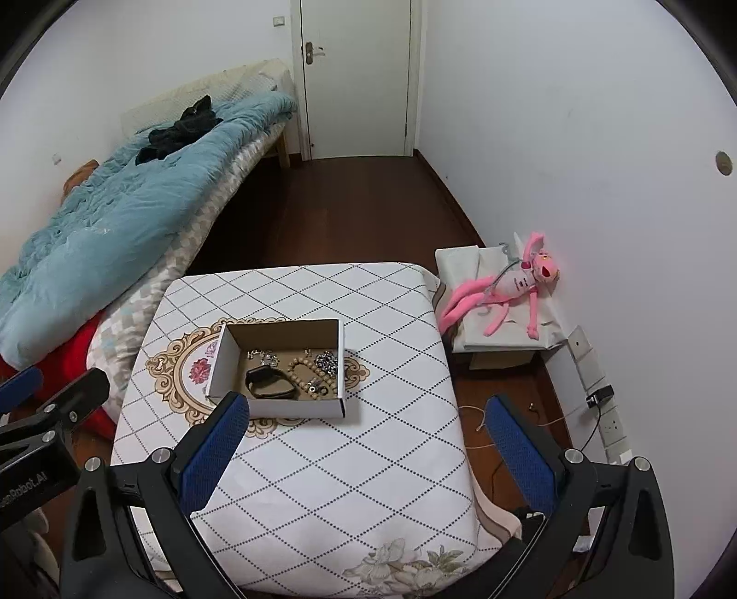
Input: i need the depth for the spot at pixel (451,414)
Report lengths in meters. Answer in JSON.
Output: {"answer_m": 0.371}
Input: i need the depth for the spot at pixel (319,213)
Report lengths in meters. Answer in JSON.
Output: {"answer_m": 1.527}
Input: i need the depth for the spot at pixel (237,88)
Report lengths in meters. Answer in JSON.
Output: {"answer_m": 1.396}
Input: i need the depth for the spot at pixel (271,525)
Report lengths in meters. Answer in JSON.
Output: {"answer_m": 0.269}
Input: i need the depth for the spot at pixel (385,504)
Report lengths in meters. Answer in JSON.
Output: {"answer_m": 0.294}
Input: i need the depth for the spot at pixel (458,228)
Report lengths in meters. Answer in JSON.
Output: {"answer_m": 1.449}
